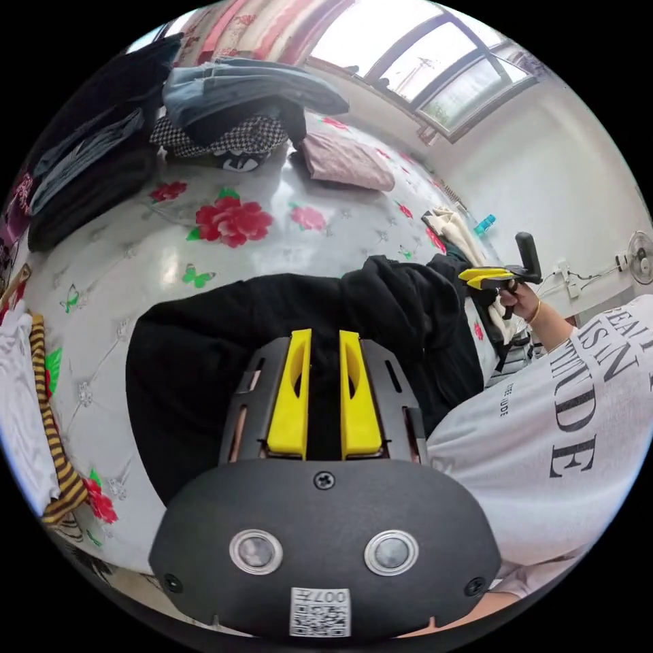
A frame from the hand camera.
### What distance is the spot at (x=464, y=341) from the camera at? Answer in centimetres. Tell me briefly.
Along the camera's viewing axis, the spot at (x=464, y=341) is 69.4 centimetres out.

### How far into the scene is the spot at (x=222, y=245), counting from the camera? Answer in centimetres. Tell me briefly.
The distance between the lens and the spot at (x=222, y=245) is 38.6 centimetres.

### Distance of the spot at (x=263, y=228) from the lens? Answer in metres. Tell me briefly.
The distance between the lens and the spot at (x=263, y=228) is 0.450 metres.

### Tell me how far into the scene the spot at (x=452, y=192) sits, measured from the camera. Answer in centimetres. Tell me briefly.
The spot at (x=452, y=192) sits 194.7 centimetres from the camera.

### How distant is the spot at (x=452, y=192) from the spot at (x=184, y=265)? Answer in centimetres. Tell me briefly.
The real-world distance between the spot at (x=184, y=265) and the spot at (x=452, y=192) is approximately 322.7 centimetres.

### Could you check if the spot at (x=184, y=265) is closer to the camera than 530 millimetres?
yes

